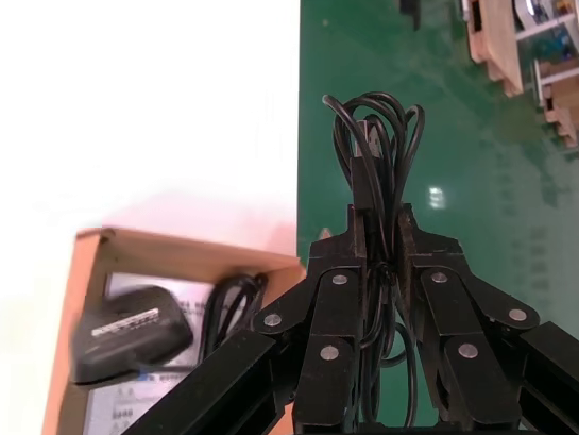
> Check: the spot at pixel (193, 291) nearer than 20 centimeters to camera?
Nope
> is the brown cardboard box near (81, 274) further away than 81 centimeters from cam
Nope
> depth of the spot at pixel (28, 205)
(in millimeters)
Around 337 millimeters
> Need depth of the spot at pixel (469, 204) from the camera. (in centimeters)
Around 243.1 centimeters
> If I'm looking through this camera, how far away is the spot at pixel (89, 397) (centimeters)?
Around 34.3 centimeters
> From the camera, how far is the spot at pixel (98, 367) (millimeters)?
Around 335 millimeters
